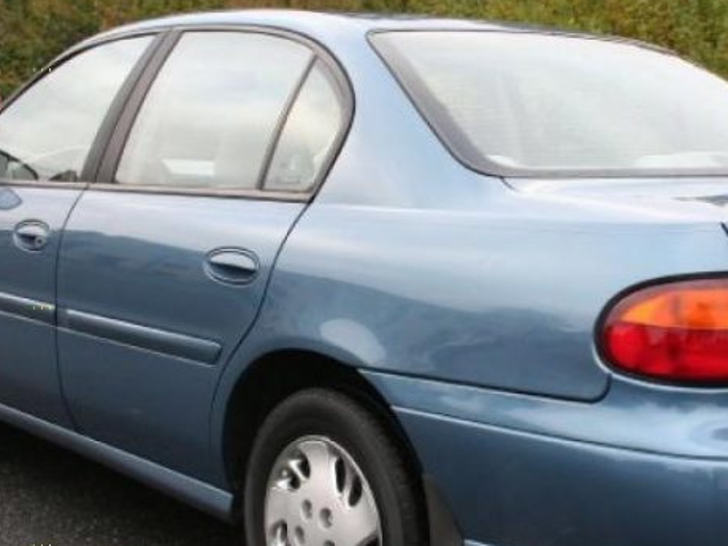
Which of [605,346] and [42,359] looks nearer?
[605,346]

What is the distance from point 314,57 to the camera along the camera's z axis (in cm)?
355

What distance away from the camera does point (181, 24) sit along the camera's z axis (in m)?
4.12

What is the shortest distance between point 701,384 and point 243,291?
1.24m

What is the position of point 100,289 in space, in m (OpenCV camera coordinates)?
(-0.72, 0.05, 3.79)

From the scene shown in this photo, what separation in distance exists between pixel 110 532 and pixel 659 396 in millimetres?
2279

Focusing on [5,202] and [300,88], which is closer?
[300,88]

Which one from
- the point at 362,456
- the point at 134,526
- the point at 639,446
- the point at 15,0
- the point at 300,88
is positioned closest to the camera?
the point at 639,446

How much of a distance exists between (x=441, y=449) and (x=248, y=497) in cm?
76

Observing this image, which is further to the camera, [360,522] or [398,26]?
[398,26]

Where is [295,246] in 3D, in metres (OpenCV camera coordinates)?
(-0.16, -0.06, 3.21)

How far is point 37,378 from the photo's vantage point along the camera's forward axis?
414 cm

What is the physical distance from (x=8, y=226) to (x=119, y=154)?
1.70ft

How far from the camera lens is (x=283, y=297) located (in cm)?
318

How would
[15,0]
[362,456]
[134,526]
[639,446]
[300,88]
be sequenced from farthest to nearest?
1. [15,0]
2. [134,526]
3. [300,88]
4. [362,456]
5. [639,446]

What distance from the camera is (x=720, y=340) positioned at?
246 cm

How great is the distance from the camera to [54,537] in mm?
4180

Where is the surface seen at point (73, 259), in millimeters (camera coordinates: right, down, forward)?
(-820, -37, 3924)

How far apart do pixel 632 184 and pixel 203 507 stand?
1.42 metres

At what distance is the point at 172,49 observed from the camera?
407cm

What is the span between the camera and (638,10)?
36.2ft

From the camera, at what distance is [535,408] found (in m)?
2.61

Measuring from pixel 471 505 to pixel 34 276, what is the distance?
6.19 feet
